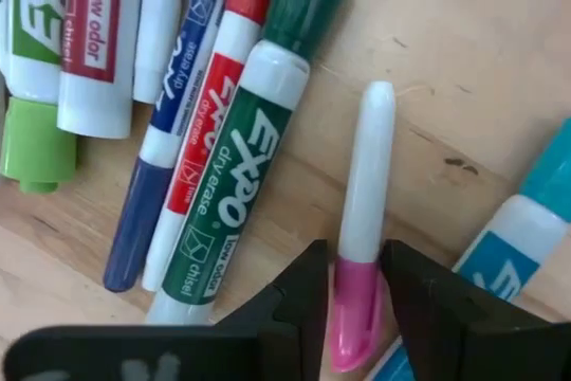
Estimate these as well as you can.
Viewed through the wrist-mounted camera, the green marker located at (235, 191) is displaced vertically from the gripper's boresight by 0.9 in up.
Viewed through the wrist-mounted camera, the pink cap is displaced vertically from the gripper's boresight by 0.5 in down.
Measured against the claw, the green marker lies left.
